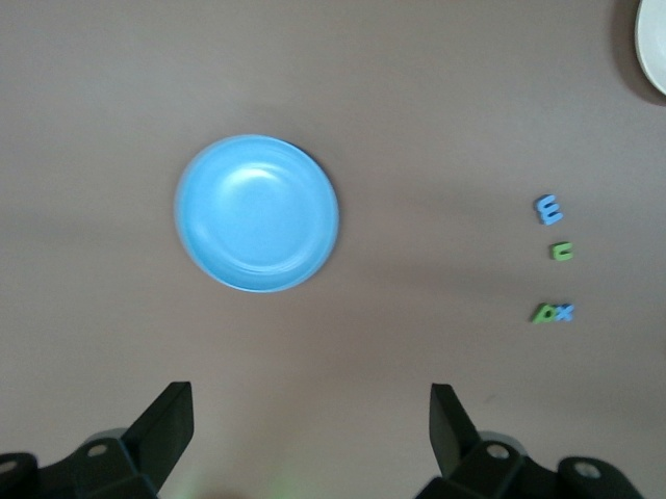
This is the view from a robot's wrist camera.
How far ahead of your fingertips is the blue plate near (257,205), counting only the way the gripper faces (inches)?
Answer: 14.6
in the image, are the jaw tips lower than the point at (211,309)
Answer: yes
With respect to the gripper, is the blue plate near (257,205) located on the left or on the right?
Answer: left
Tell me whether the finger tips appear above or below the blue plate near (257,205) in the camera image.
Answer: below
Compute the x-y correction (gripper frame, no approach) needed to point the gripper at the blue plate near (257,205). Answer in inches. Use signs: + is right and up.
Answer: [-3.7, 3.7]
